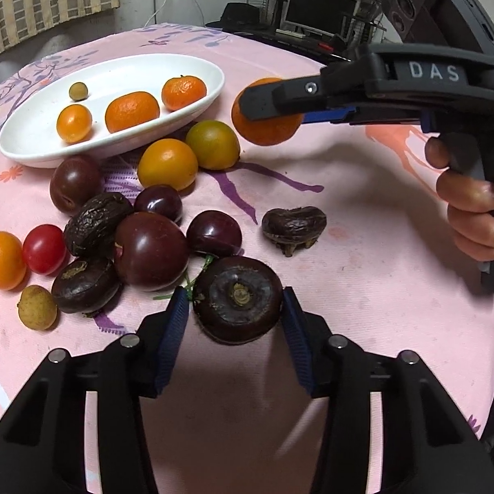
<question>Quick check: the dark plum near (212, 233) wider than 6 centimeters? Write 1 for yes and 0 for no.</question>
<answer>0</answer>
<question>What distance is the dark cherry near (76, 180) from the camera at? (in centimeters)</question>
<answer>~13 centimeters</answer>
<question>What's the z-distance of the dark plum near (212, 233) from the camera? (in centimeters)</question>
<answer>~13 centimeters</answer>
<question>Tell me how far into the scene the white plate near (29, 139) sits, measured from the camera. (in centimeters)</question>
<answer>~19 centimeters</answer>
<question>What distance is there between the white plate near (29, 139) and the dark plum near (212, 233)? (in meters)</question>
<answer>~0.24 meters</answer>
